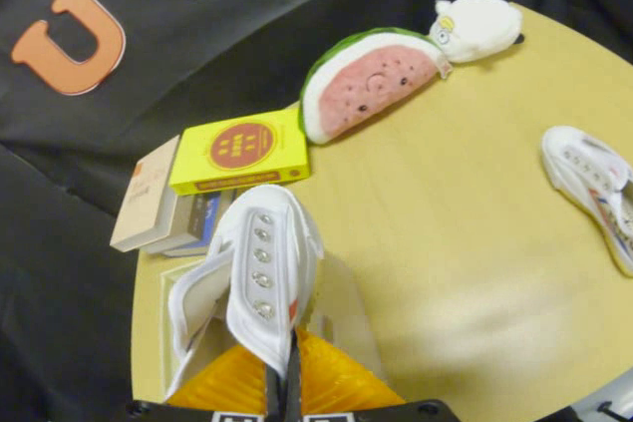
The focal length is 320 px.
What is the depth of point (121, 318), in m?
0.865
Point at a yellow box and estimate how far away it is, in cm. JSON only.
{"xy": [242, 151], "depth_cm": 58.6}
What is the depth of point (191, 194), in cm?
59.4
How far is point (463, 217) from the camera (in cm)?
37.3
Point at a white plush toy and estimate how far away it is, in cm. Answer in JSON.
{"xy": [473, 33], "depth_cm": 43.9}
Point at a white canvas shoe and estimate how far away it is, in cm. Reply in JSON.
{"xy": [260, 265], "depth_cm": 14.1}
